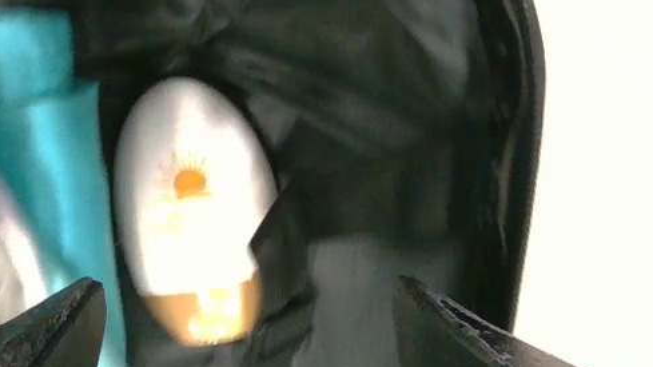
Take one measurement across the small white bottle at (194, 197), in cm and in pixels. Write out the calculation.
True span ≈ 10.0 cm
Edges: (186, 344), (201, 83)
Span in the image = sqrt((201 - 186)^2 + (344 - 83)^2) = 261 px
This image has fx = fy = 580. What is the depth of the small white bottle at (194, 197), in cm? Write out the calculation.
Distance from the camera = focal length * true span / span in the image = 580 * 10.0 / 261 = 22.2 cm
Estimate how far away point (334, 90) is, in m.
0.171
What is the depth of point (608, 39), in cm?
24.1
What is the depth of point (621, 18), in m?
0.239
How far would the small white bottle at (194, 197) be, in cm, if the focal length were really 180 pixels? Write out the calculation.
Distance from the camera = focal length * true span / span in the image = 180 * 10.0 / 261 = 6.9 cm
